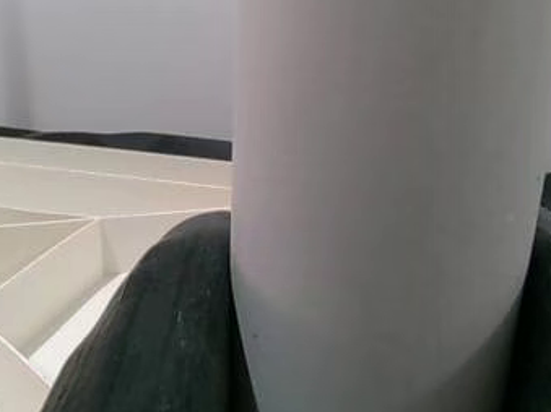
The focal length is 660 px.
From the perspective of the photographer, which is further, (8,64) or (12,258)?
(8,64)

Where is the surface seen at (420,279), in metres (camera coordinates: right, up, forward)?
(0.014, -0.007, 0.063)

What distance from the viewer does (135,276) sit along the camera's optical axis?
0.233 ft

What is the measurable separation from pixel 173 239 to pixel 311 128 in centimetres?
2.4

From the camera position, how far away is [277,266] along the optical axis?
0.067 m

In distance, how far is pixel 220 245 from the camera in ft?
0.252

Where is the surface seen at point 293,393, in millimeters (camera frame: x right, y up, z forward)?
(2, -20, 70)

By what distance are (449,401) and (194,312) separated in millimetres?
28

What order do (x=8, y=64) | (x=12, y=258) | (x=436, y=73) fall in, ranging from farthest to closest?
(x=8, y=64) > (x=12, y=258) > (x=436, y=73)

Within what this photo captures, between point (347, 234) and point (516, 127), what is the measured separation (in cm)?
1.9

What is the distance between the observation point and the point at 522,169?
0.063 metres

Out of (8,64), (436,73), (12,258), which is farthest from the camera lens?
(8,64)

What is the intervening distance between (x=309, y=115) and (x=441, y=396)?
32 mm

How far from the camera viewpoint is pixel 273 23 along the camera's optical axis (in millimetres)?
61

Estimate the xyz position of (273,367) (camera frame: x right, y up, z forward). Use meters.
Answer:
(0.000, -0.017, 0.070)

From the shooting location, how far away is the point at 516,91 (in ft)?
0.197

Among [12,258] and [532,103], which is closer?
[532,103]

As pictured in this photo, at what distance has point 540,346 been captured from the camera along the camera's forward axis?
68 mm

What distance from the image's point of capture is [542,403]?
0.220 ft

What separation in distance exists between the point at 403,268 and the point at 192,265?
0.023 meters

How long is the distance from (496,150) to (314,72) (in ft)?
0.061

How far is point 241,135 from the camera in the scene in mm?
67

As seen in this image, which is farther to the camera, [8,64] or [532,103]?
[8,64]
